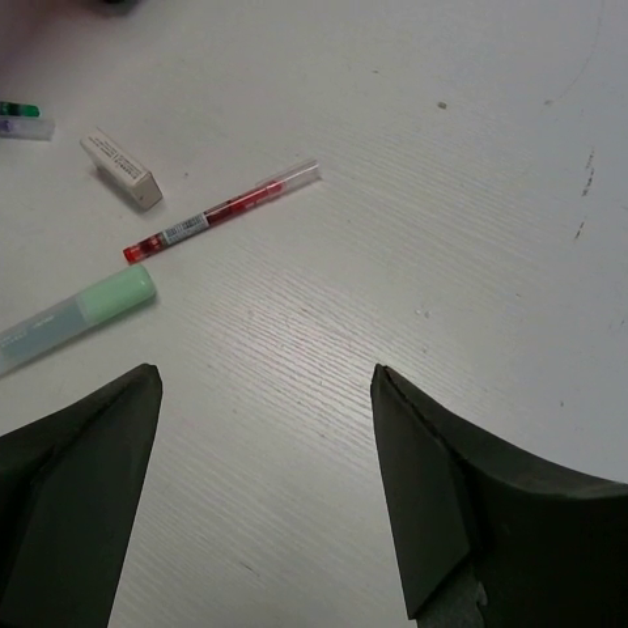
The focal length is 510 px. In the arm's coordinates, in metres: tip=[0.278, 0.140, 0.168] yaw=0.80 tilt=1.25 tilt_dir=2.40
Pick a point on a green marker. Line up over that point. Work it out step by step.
Green marker: pixel (127, 288)
Going straight down, the gripper lands at: (293, 445)
Offset right in the picture: about -0.101 m
Offset up in the picture: about 0.091 m
Picture right, in the arm's axes = (cos(yaw), sin(yaw)) = (cos(0.80), sin(0.80)) = (0.697, 0.717)
Picture up, in the arm's axes = (-sin(yaw), cos(yaw)) = (-0.717, 0.697)
Move = offset right * picture right + offset up * picture up = -0.101 * (0.697, 0.717) + 0.091 * (-0.717, 0.697) = (-0.136, -0.009) m
New position = tip + move = (0.278, 0.140) + (-0.136, -0.009) = (0.142, 0.131) m
Distance to move = sqrt((-0.136)^2 + (-0.009)^2) = 0.136 m
Already lined up (within 0.02 m)? 0.136 >= 0.02, so no
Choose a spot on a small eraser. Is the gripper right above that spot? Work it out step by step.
Small eraser: pixel (127, 173)
Going straight down, the gripper lands at: (293, 445)
Offset right in the picture: about -0.104 m
Offset up in the picture: about 0.163 m
Picture right, in the arm's axes = (cos(yaw), sin(yaw)) = (cos(0.80), sin(0.80)) = (0.697, 0.717)
Picture up, in the arm's axes = (-sin(yaw), cos(yaw)) = (-0.717, 0.697)
Move = offset right * picture right + offset up * picture up = -0.104 * (0.697, 0.717) + 0.163 * (-0.717, 0.697) = (-0.189, 0.039) m
New position = tip + move = (0.278, 0.140) + (-0.189, 0.039) = (0.089, 0.179) m
Distance to move = sqrt((-0.189)^2 + 0.039^2) = 0.193 m
Lined up (within 0.02 m)? 0.193 >= 0.02, so no
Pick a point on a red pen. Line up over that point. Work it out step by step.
Red pen: pixel (305, 173)
Going straight down, the gripper lands at: (293, 445)
Offset right in the picture: about 0.008 m
Offset up in the picture: about 0.177 m
Picture right, in the arm's axes = (cos(yaw), sin(yaw)) = (cos(0.80), sin(0.80)) = (0.697, 0.717)
Picture up, in the arm's axes = (-sin(yaw), cos(yaw)) = (-0.717, 0.697)
Move = offset right * picture right + offset up * picture up = 0.008 * (0.697, 0.717) + 0.177 * (-0.717, 0.697) = (-0.121, 0.129) m
New position = tip + move = (0.278, 0.140) + (-0.121, 0.129) = (0.157, 0.269) m
Distance to move = sqrt((-0.121)^2 + 0.129^2) = 0.177 m
Already lined up (within 0.02 m)? 0.177 >= 0.02, so no
